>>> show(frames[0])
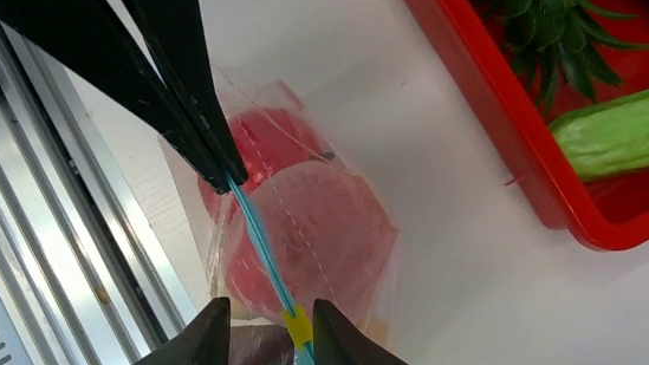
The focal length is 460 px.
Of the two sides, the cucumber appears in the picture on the right.
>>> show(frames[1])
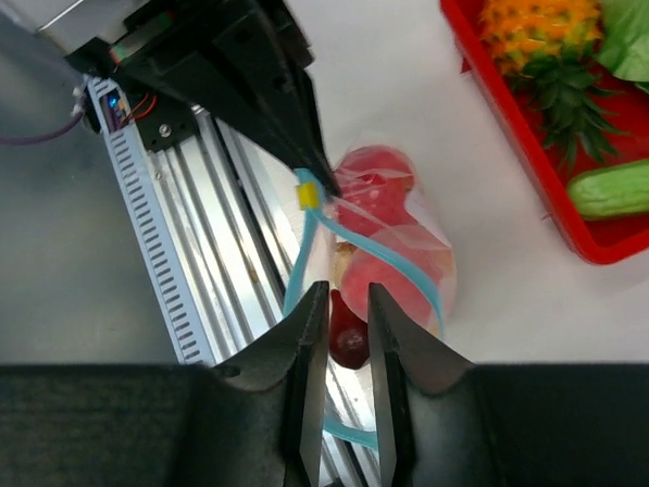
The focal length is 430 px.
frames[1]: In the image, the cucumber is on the right.
